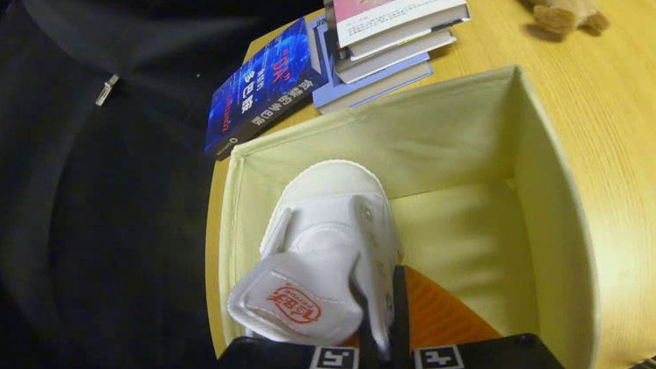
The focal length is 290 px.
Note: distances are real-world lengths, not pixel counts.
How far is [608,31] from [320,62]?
42.9cm

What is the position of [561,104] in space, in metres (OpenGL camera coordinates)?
(0.251, 0.097, -0.224)

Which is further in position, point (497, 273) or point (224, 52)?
point (224, 52)

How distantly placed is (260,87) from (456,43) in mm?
300

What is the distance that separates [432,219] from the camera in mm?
273

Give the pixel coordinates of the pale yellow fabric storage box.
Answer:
(520, 184)

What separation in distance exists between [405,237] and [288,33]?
16.01 inches

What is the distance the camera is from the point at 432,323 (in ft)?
0.284

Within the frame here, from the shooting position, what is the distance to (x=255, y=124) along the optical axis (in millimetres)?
434

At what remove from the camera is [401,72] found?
32.1 cm

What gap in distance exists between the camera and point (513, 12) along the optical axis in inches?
11.03

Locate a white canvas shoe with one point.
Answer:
[319,245]

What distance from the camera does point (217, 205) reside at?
48.0 centimetres

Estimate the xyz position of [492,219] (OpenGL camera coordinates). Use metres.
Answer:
(0.154, -0.042, -0.240)

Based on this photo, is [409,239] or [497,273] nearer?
[497,273]

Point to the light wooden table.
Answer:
(651,96)

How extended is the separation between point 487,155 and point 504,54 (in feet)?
0.659

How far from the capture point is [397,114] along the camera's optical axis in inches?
6.31

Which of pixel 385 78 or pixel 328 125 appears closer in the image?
pixel 328 125

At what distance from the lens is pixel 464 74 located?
11.82 inches
